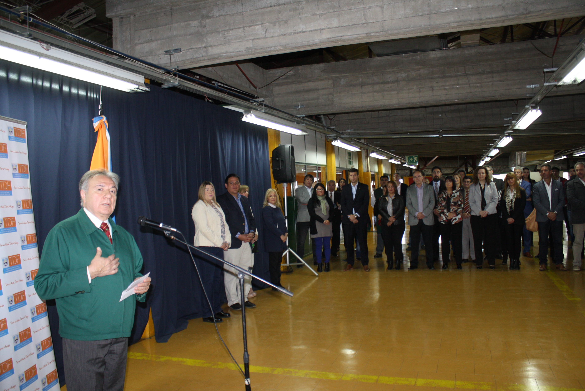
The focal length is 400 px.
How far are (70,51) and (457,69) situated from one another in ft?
20.6

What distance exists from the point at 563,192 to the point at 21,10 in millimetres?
7774

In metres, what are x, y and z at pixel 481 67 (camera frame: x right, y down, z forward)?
(3.30, -2.23, 7.08)

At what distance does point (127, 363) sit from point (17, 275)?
154 cm

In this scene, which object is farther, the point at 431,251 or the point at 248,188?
the point at 431,251

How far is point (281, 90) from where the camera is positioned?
25.4ft

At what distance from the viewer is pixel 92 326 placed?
2098 mm

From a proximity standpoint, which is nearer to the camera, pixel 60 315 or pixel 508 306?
pixel 60 315

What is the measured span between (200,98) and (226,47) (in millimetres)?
1916

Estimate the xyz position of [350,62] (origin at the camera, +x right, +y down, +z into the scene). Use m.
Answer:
(1.08, -2.47, 7.51)

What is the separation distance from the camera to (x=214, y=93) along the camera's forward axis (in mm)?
4980

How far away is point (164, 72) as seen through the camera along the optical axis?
440 cm

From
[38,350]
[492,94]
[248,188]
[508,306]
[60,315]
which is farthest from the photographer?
[492,94]

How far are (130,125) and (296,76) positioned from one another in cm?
409

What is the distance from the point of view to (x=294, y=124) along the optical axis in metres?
7.04

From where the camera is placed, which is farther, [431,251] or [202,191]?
[431,251]

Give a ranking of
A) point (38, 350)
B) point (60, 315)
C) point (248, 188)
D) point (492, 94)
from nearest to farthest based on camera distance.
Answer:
point (60, 315), point (38, 350), point (248, 188), point (492, 94)

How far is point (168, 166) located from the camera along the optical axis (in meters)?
4.82

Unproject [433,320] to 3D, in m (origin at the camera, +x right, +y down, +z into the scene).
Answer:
(1.58, 1.40, 4.53)

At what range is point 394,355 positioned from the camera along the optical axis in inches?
143

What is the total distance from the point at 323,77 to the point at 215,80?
7.71 ft

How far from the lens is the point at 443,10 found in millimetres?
3896

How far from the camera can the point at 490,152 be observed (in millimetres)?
16344
